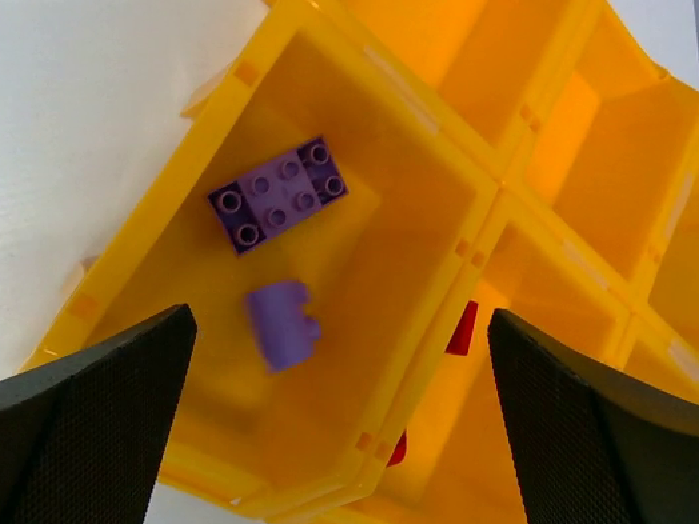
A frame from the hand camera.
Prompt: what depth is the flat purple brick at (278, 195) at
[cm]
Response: Estimated at 23.4 cm.

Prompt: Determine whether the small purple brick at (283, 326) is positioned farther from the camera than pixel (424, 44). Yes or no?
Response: No

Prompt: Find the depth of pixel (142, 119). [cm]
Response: Looks like 22.5 cm.

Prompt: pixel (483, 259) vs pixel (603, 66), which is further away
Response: Pixel (603, 66) is the farther one.

